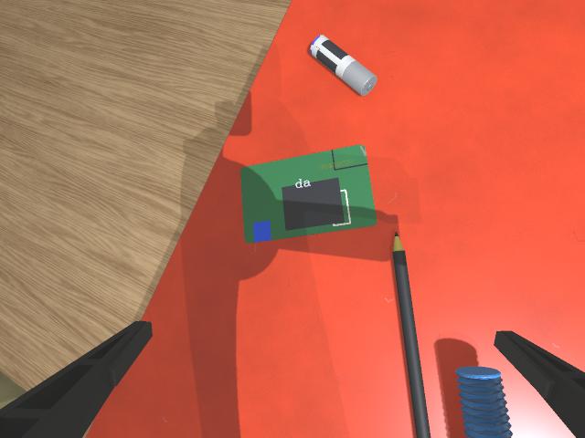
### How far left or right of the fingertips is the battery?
Right 2.2 cm

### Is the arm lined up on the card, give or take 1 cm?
No

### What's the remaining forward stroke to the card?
12.0 cm

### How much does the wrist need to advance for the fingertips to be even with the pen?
6.4 cm

